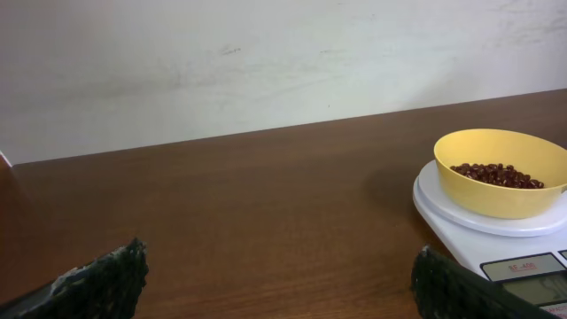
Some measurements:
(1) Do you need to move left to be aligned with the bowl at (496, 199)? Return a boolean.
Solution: False
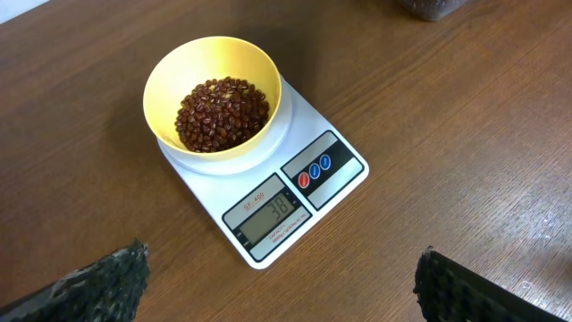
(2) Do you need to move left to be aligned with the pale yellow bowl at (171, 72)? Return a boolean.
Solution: True
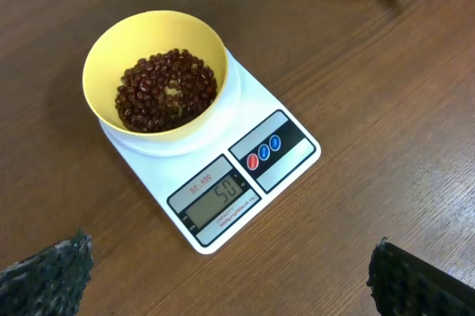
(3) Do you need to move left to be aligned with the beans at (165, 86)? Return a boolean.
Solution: True
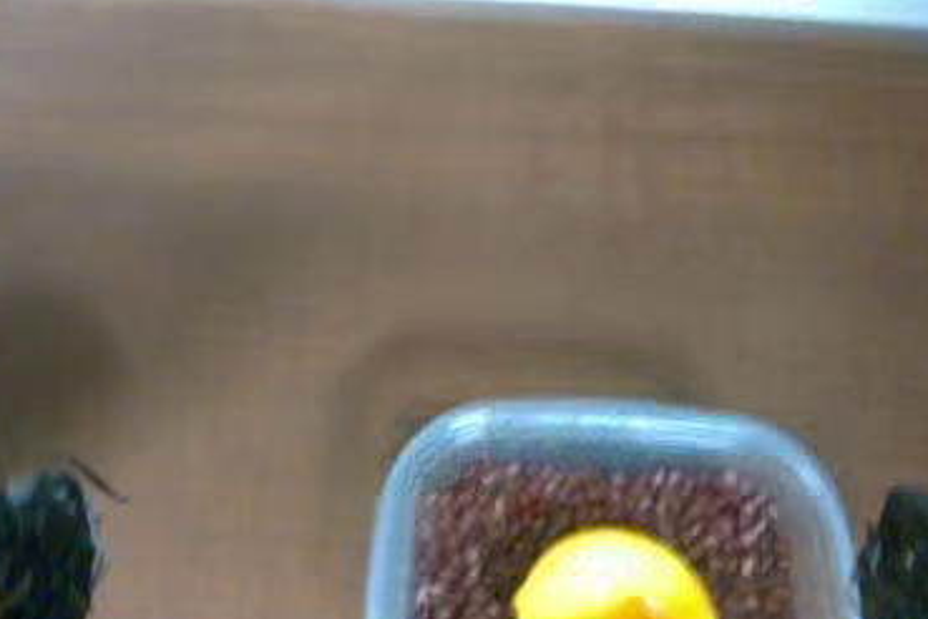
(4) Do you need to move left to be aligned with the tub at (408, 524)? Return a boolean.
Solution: True
